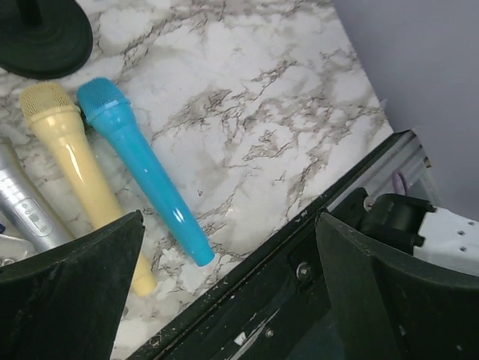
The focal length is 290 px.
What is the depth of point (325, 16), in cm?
53.0
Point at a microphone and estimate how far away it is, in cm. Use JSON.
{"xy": [108, 112], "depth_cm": 29.3}
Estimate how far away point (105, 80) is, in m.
0.305
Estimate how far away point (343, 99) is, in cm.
52.7
